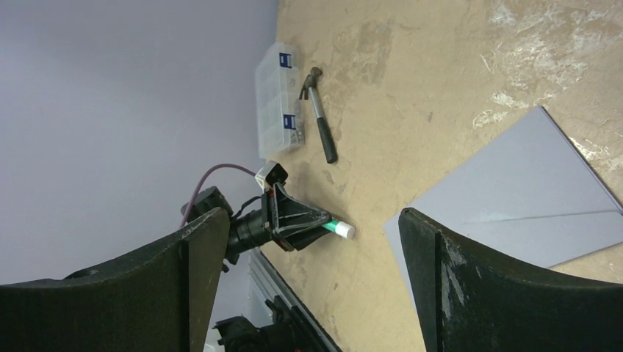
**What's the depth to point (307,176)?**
The camera is 58.6 centimeters from point (307,176).

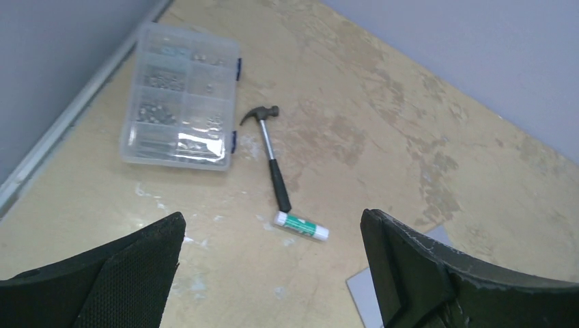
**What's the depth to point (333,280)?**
The camera is 43.8 centimeters from point (333,280).

